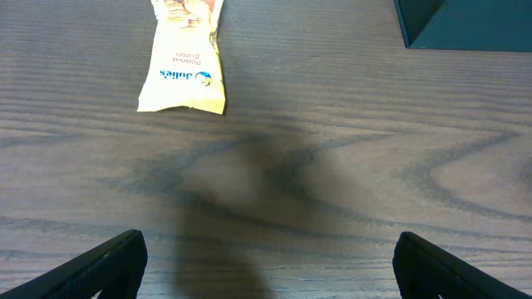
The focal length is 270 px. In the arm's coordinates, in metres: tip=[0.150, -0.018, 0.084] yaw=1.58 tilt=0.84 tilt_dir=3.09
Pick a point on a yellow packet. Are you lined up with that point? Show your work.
Yellow packet: pixel (184, 83)
Where the gripper would land if lowered vertically: (256, 251)
Error right in the picture ≈ -0.059 m
Error up in the picture ≈ 0.120 m
Picture right, in the arm's axes = (cos(yaw), sin(yaw)) = (cos(1.58), sin(1.58)) = (-0.009, 1.000)
Picture up, in the arm's axes = (-sin(yaw), cos(yaw)) = (-1.000, -0.009)
Move = error right * picture right + error up * picture up = -0.059 * (-0.009, 1.000) + 0.120 * (-1.000, -0.009) = (-0.119, -0.060) m
Goal = tip + move = (0.150, -0.018) + (-0.119, -0.060) = (0.031, -0.078) m
Length of the move = sqrt((-0.119)^2 + (-0.060)^2) = 0.133 m
Lined up (within 0.02 m)? 0.133 >= 0.02, so no
